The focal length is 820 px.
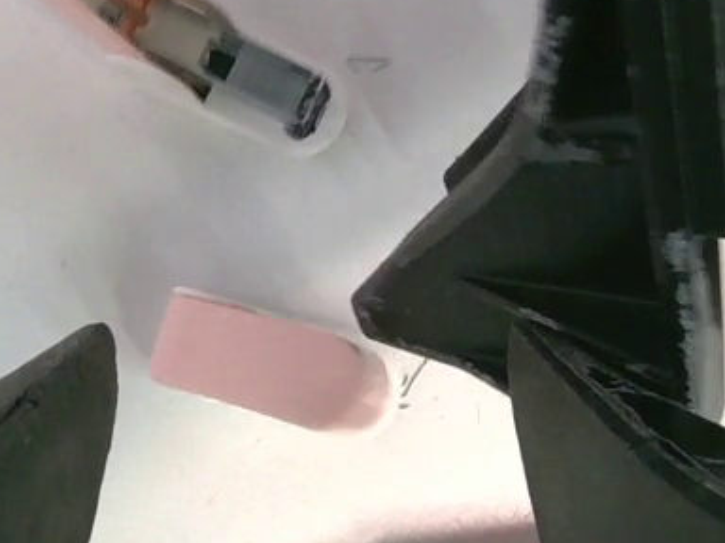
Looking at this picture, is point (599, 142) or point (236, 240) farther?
point (236, 240)

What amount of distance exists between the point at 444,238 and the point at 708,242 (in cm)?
4.9

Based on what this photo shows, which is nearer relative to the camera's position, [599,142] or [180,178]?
[599,142]

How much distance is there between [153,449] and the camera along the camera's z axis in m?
0.227

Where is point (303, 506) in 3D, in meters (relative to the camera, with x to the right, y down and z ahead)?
(-0.017, 0.066, 0.231)

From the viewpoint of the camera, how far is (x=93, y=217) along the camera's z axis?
22.9 cm

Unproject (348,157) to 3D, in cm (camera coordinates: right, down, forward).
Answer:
(-0.4, -3.4, 24.0)

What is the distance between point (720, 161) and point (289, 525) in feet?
0.556

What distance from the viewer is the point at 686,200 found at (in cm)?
10.3

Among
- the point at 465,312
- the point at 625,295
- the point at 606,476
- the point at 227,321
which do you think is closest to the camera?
the point at 606,476

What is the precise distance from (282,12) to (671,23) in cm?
16.8

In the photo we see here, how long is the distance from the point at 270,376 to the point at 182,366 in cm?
2.4

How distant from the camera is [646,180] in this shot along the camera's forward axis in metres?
0.104

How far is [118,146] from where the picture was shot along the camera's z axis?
0.759 ft

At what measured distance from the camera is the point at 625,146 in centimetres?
11.1

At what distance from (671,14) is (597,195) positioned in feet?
0.126

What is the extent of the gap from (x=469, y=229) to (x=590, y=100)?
41 mm

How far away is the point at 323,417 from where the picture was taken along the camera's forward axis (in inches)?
7.60

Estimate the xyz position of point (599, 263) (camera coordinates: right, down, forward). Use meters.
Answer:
(0.038, -0.001, 0.133)

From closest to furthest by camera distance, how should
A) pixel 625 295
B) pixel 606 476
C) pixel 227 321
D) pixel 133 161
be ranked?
pixel 606 476 → pixel 625 295 → pixel 227 321 → pixel 133 161

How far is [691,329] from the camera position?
0.387ft

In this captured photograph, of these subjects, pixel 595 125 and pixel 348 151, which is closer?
pixel 595 125

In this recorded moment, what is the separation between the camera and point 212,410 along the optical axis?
230 mm
